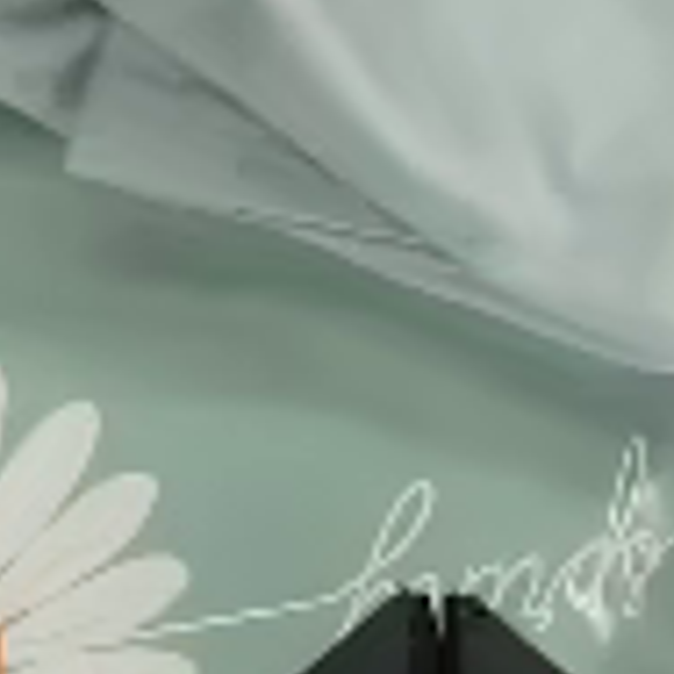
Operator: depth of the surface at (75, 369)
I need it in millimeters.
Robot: Its depth is about 339 mm.
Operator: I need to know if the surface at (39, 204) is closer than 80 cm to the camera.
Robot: yes
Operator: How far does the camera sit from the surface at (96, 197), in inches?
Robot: It's about 13 in away.
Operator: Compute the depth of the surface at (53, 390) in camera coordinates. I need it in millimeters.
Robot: Close to 337 mm.
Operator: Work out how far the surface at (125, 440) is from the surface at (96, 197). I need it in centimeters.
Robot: Estimated: 5 cm.
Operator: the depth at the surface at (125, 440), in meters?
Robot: 0.34 m, roughly.
